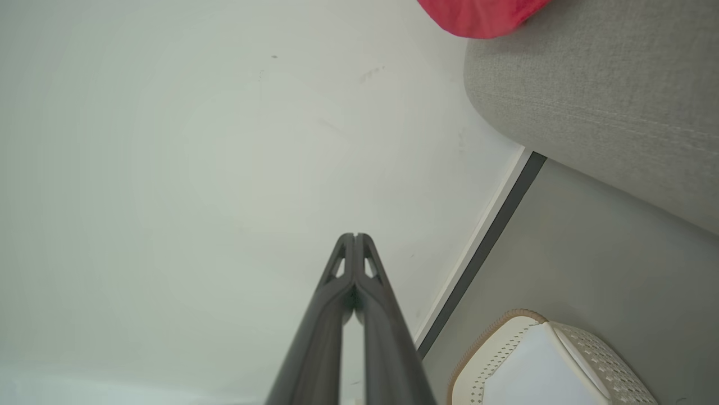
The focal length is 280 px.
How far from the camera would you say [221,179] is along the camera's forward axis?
0.557m

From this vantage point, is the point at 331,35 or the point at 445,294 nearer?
the point at 331,35

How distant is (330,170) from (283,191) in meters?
0.110

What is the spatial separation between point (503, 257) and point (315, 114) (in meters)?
0.549

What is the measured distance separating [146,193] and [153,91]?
0.671 feet

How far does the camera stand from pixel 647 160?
0.169 m

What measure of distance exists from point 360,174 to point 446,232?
10.53 inches

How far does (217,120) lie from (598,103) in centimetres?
54.5

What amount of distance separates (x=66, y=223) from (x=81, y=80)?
0.316 meters

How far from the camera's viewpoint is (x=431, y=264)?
0.727 meters

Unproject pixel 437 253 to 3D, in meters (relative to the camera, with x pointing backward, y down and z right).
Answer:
(-0.713, 0.077, 0.204)

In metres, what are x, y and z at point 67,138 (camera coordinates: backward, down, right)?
(-0.482, -0.160, -0.542)

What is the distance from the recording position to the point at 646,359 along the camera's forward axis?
36.8 centimetres

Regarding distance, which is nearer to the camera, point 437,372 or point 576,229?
point 576,229

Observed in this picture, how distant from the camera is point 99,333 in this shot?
0.727 metres

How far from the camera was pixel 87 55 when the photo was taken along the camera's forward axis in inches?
16.70

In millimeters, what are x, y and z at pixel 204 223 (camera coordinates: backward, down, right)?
(-601, -1, -341)

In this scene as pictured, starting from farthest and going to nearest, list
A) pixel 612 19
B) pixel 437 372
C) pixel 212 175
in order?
1. pixel 437 372
2. pixel 212 175
3. pixel 612 19

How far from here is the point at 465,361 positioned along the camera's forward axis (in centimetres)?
53.0

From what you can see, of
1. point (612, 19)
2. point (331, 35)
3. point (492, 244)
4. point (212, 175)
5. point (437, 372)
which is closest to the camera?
point (612, 19)

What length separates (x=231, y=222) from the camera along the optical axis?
0.607 m

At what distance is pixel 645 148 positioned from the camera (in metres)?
0.166

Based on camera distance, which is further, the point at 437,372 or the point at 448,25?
the point at 437,372
